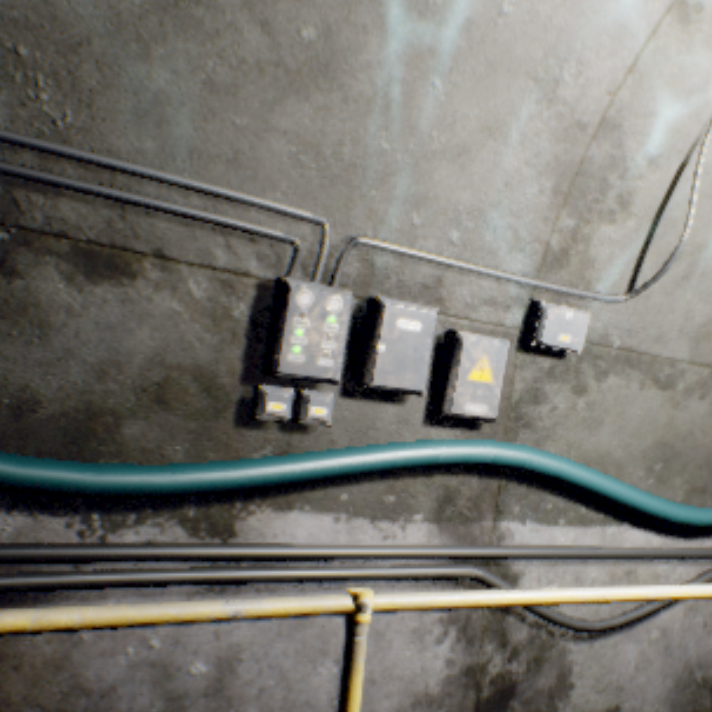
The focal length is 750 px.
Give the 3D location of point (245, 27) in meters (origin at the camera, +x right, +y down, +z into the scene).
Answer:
(-0.35, -1.14, 2.83)

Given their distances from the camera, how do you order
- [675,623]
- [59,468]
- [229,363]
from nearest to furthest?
[59,468], [229,363], [675,623]

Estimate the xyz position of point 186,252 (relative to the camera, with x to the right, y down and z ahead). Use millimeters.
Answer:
(-603, -383, 3082)

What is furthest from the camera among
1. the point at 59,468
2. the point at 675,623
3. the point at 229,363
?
the point at 675,623

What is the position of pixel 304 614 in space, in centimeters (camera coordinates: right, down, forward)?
(-11, 62, 184)

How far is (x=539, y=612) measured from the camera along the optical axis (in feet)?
11.8

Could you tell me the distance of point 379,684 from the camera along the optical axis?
340 cm

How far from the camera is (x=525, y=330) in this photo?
3636 millimetres

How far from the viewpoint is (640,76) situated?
3.18 m

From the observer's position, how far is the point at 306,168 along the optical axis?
10.3ft

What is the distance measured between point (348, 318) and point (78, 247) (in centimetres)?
100

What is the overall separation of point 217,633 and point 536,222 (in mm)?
2272

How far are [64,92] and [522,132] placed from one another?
1.73 m

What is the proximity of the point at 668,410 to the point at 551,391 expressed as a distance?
0.84 m

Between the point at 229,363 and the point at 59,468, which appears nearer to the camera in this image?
the point at 59,468

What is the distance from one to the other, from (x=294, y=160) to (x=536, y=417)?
1685 millimetres

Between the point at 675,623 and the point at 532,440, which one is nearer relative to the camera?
the point at 532,440

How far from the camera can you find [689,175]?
3.55 meters

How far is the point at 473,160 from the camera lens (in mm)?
3279

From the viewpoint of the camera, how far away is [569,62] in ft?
10.2

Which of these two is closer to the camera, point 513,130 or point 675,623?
point 513,130

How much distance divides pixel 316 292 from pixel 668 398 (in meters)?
2.17

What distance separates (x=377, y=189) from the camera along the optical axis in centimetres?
323
